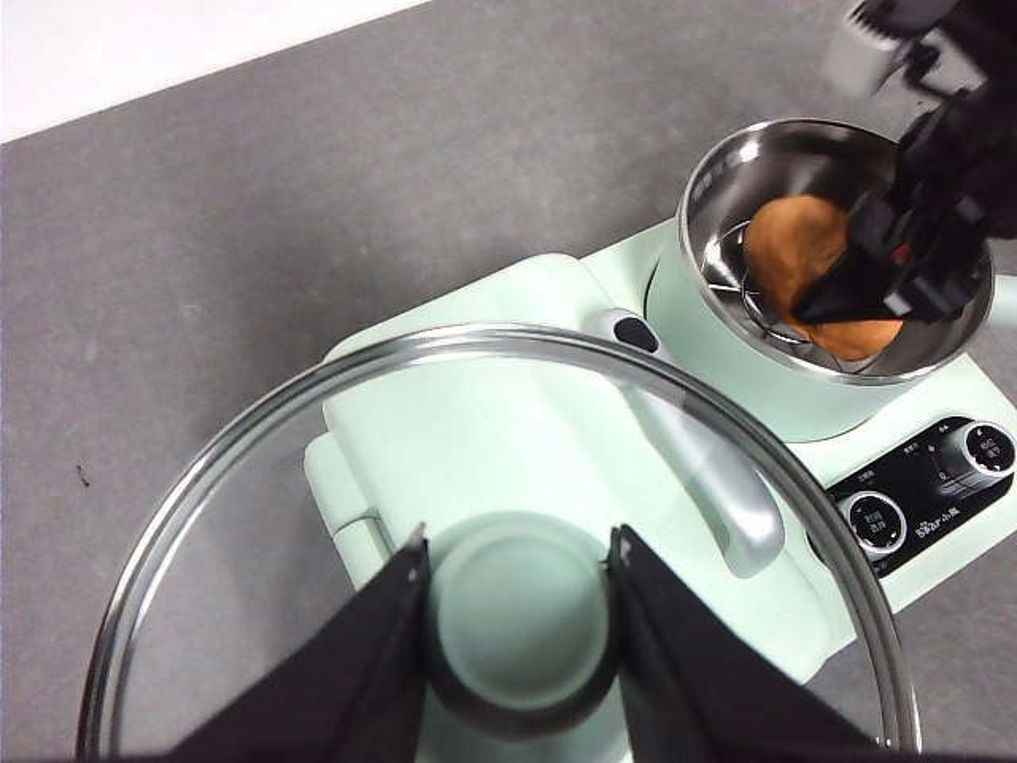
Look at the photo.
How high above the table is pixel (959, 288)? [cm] 17.8 cm
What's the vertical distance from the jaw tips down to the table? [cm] 30.1 cm
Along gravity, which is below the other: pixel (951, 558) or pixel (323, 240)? Pixel (323, 240)
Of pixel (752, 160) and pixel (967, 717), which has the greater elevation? Pixel (752, 160)
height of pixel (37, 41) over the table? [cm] 7.3 cm
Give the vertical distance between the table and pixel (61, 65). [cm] 5.0 cm
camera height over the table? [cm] 42.5 cm
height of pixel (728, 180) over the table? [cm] 12.6 cm
